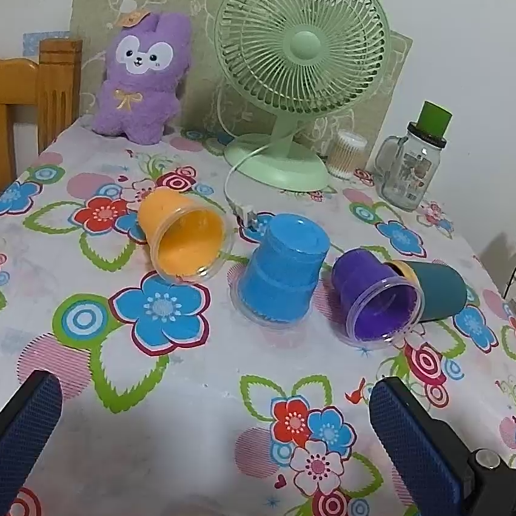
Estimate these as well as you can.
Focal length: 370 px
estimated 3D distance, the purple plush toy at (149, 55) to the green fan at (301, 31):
249 mm
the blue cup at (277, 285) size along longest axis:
96 mm
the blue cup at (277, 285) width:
59 mm
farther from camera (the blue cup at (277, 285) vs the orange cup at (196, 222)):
The orange cup
